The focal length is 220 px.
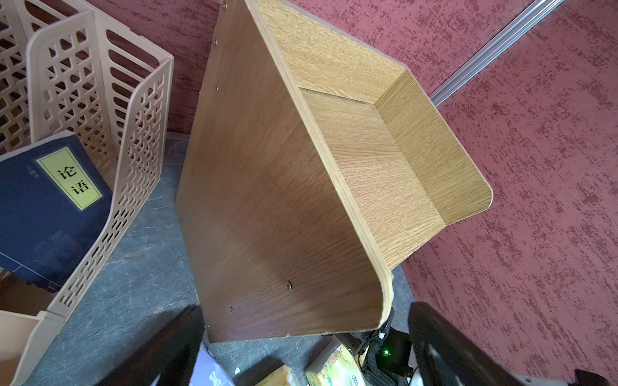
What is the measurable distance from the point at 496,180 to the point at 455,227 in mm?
171

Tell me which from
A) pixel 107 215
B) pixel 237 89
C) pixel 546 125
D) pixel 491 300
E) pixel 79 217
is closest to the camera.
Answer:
pixel 237 89

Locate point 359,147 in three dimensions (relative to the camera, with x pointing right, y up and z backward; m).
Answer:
(0.077, 0.060, -0.317)

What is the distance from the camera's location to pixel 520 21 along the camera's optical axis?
553mm

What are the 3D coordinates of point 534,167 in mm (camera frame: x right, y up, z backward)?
(588, 57, -557)

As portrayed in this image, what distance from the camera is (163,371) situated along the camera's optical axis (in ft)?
0.231

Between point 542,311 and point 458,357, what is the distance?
0.760m

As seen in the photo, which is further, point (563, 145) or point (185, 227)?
point (563, 145)

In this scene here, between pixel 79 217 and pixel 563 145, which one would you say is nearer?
pixel 79 217

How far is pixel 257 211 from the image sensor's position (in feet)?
0.629

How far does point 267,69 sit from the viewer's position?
6.04 inches

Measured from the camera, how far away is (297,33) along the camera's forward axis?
225 mm

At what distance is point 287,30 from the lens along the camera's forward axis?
0.218 meters

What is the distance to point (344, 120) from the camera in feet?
1.069

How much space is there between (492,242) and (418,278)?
26.4cm

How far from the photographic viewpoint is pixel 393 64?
0.344 meters

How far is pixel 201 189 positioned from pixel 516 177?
766 millimetres

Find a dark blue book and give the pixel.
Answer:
(43, 200)
